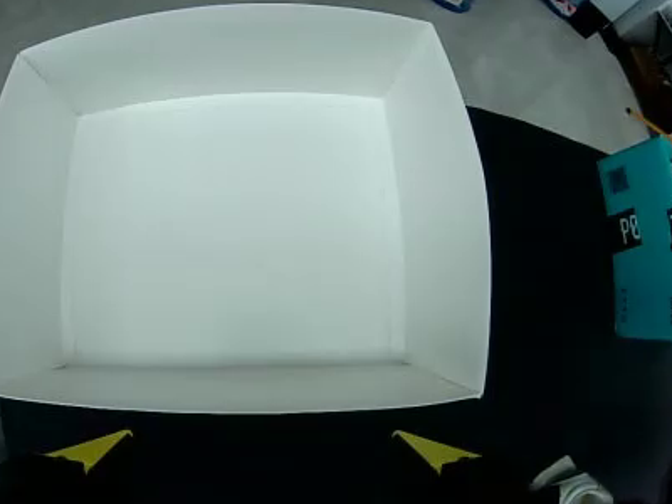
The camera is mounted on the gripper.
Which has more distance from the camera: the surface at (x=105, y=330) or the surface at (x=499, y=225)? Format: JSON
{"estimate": "surface at (x=499, y=225)"}
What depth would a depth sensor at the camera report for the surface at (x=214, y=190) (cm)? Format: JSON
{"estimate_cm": 34.1}
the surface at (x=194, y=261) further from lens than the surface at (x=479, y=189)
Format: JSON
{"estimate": true}
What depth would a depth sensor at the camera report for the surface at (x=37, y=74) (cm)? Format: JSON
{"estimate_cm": 22.6}
